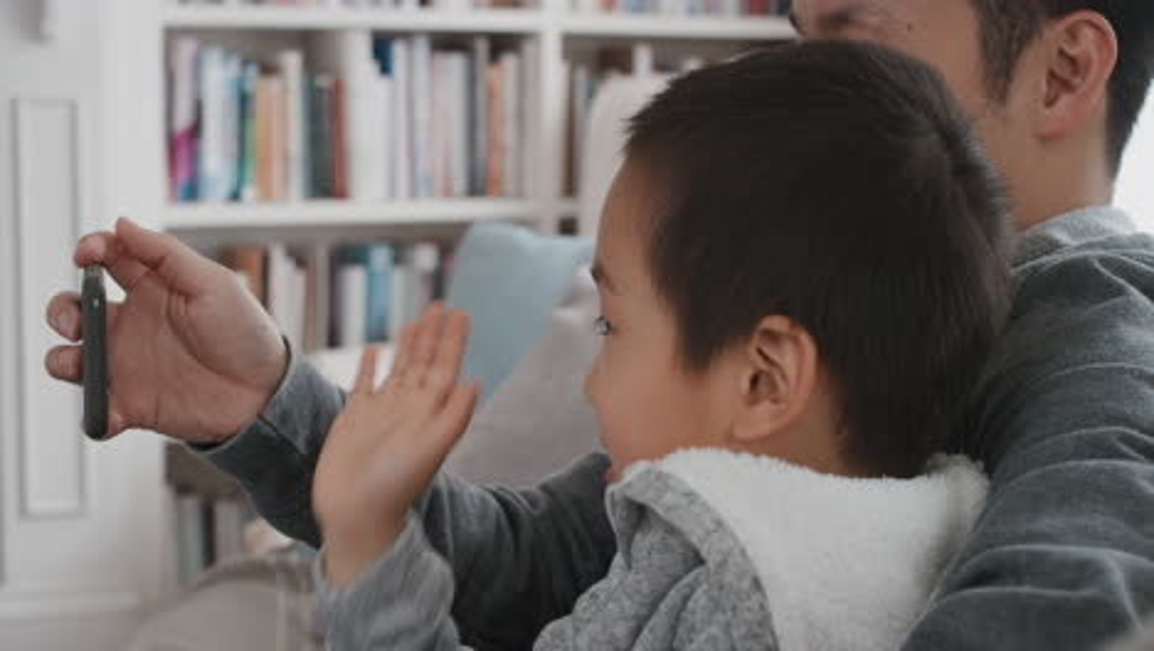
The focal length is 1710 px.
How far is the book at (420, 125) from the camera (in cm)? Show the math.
Edges: (420, 35), (422, 197)
True size ≈ 35.8 cm
Size in pixels = √((422 - 420)² + (197 - 35)²) = 162 px
Depth = focal length · true size / size in pixels = 1710 · 35.8 / 162 = 377.9 cm
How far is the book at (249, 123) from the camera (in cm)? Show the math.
Edges: (250, 61), (245, 201)
True size ≈ 29.7 cm
Size in pixels = √((250 - 245)² + (201 - 61)²) = 140 px
Depth = focal length · true size / size in pixels = 1710 · 29.7 / 140 = 362.8 cm
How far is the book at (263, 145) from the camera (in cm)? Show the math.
Edges: (265, 74), (263, 201)
True size ≈ 26.8 cm
Size in pixels = √((265 - 263)² + (201 - 74)²) = 127 px
Depth = focal length · true size / size in pixels = 1710 · 26.8 / 127 = 360.9 cm
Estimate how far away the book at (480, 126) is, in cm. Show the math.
Edges: (480, 36), (478, 196)
True size ≈ 35.7 cm
Size in pixels = √((480 - 478)² + (196 - 36)²) = 160 px
Depth = focal length · true size / size in pixels = 1710 · 35.7 / 160 = 381.5 cm
